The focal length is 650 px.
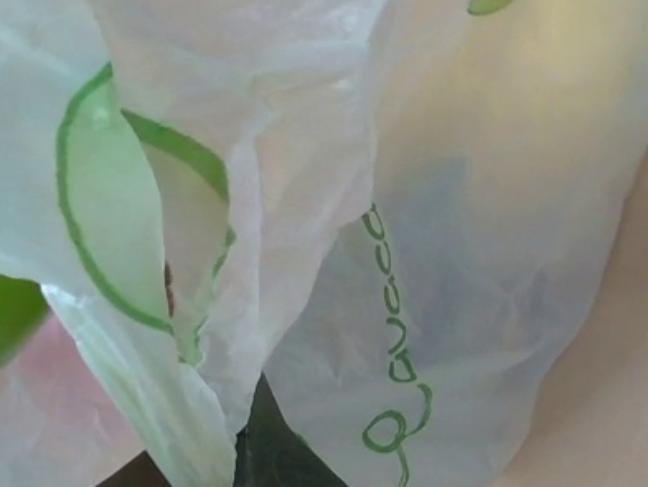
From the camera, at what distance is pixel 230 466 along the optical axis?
0.283 ft

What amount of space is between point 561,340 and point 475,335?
4.2 cm

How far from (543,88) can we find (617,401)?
0.427ft

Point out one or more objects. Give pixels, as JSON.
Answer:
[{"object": "film", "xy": [507, 226]}]

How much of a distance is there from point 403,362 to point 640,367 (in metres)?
0.105

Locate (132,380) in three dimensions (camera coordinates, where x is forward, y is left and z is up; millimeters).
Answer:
(86, 26, -19)

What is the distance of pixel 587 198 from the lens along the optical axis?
0.792 feet

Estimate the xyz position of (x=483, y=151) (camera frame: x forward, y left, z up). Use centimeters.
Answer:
(23.6, -5.5, 3.2)

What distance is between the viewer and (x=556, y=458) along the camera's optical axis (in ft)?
0.933

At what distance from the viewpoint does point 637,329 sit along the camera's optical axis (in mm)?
264

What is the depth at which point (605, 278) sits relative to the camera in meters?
0.268

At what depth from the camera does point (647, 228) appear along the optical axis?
25.9 cm

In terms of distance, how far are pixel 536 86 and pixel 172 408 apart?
0.190m

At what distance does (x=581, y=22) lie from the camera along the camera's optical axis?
9.15 inches

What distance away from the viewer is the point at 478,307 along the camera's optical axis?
237 millimetres
